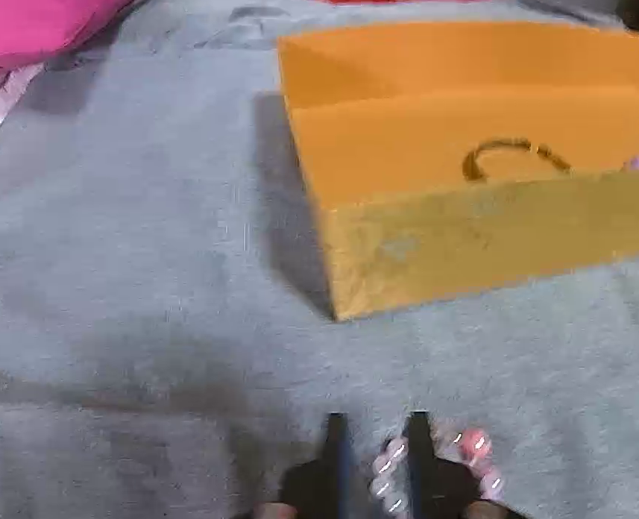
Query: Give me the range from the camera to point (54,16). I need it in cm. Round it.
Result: approximately 31 cm
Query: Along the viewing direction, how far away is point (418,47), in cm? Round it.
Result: approximately 31 cm
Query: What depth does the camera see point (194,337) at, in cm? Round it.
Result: approximately 20 cm
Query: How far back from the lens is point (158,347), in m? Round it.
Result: approximately 0.20 m
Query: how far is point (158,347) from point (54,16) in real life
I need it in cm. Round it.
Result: approximately 32 cm
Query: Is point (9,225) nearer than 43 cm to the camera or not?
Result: yes
